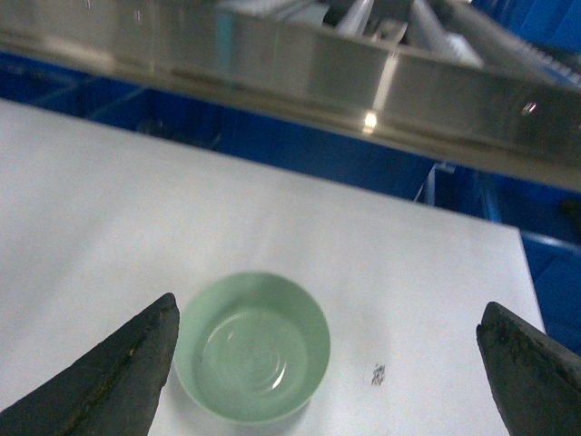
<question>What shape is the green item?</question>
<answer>The green item is round.</answer>
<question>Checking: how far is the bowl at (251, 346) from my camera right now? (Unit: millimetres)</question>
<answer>316 millimeters</answer>
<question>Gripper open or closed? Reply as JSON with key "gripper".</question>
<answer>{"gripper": "open"}</answer>
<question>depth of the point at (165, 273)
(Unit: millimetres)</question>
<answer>356 millimeters</answer>
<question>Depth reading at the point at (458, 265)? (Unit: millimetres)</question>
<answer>418 millimeters</answer>
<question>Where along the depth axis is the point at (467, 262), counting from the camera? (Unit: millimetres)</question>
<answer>423 millimeters</answer>
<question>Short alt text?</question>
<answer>Green dish on a white table, between gripper fingers</answer>
